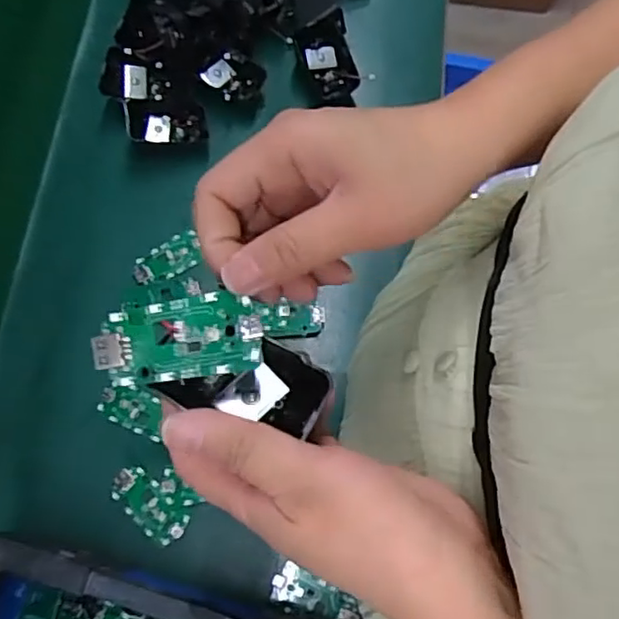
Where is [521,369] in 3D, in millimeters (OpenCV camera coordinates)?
(60, 17, 179)

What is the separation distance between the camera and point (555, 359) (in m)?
0.167

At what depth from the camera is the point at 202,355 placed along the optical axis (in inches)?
9.54

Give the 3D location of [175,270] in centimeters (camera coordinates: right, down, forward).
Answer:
(-11.3, -3.3, 53.6)

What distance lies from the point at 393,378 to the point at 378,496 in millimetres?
121

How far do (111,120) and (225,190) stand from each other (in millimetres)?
377

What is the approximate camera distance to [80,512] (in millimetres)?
510

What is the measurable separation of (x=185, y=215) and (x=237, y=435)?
1.267 feet

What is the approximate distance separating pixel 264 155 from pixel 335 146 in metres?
0.026

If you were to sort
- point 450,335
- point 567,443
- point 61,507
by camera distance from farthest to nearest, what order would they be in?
point 61,507 → point 450,335 → point 567,443

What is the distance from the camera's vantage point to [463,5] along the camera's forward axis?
5.051ft

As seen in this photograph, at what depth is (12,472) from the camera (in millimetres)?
512

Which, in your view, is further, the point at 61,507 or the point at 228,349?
the point at 61,507

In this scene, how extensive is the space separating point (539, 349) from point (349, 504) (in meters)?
0.073

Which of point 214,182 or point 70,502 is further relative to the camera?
point 70,502

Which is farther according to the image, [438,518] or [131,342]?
[131,342]

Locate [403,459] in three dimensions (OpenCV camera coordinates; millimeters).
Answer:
(43, 69, 291)

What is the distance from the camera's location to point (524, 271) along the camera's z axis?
7.65 inches

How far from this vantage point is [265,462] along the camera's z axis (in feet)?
0.686

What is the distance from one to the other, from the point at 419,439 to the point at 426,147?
128mm

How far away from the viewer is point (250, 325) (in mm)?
238

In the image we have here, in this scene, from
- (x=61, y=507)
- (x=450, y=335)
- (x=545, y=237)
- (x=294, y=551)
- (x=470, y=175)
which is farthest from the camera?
(x=61, y=507)

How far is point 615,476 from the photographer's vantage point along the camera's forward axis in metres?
0.147
